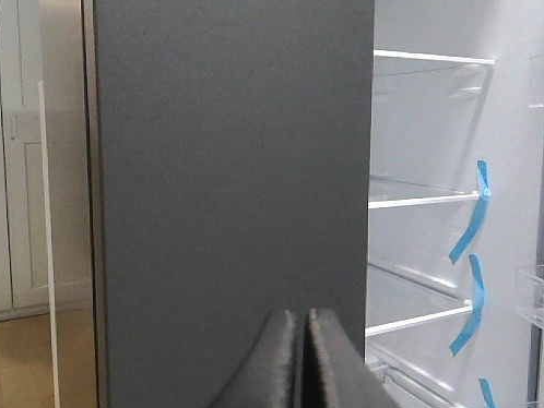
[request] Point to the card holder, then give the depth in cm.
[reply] I can't spot any card holder.
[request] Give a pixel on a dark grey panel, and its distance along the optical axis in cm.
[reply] column 225, row 120, 68.1cm
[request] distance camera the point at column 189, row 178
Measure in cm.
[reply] 67.4cm
